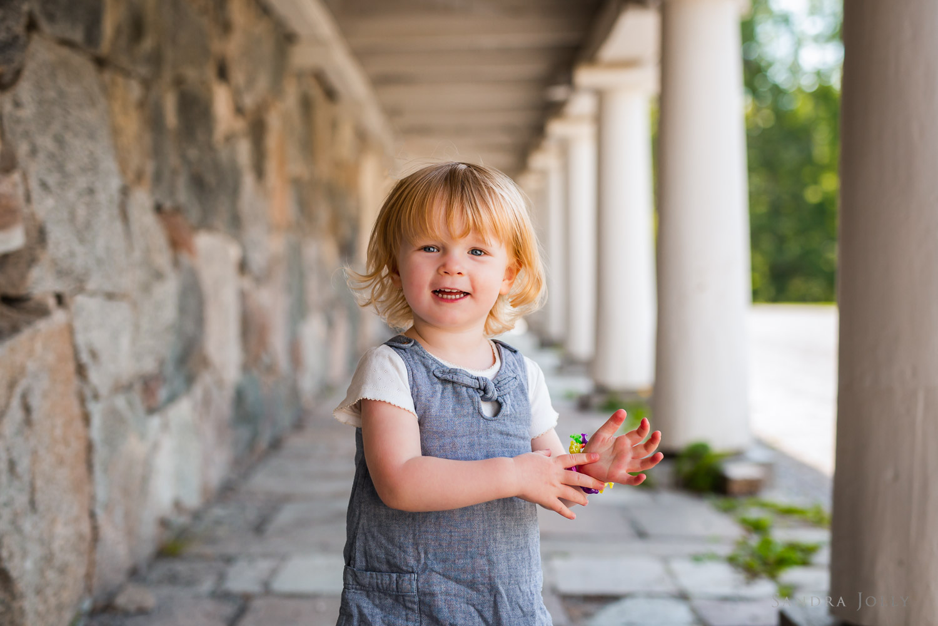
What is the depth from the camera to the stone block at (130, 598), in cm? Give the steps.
Opposite edges: (109, 603), (156, 603)
Actual size across the line of sight ≈ 14.3 cm
Size in pixels = 156 - 109 = 47 px
Focal length ≈ 770 px
Distance = focal length · actual size / size in pixels = 770 · 14.3 / 47 = 234.3 cm
